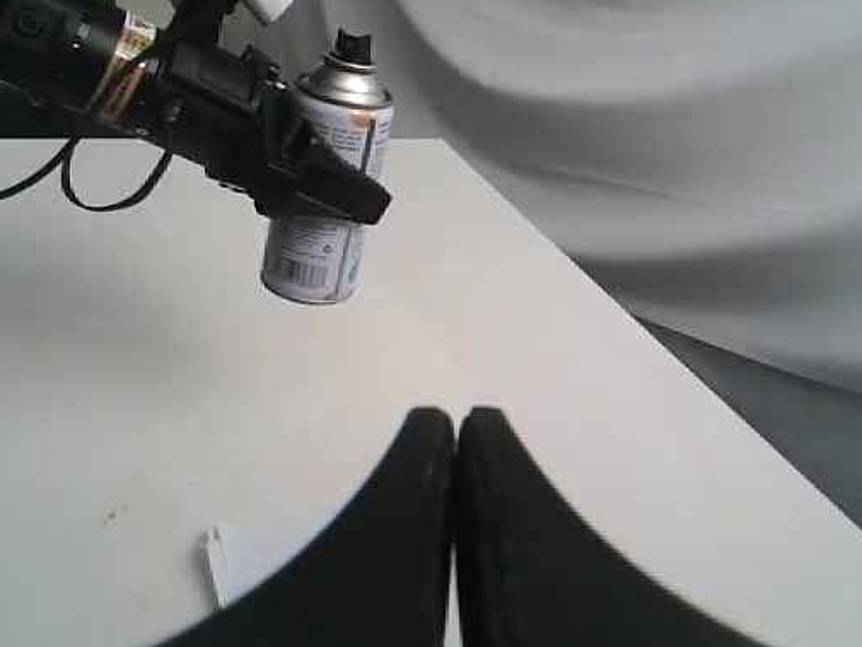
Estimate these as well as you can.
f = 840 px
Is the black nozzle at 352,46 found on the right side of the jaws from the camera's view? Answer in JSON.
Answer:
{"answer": false}
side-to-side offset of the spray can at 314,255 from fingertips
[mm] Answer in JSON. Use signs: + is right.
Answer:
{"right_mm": -76}
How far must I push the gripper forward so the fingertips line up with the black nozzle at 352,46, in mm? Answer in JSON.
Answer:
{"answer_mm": 410}
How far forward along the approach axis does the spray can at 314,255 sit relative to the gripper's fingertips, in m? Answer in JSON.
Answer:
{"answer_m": 0.386}
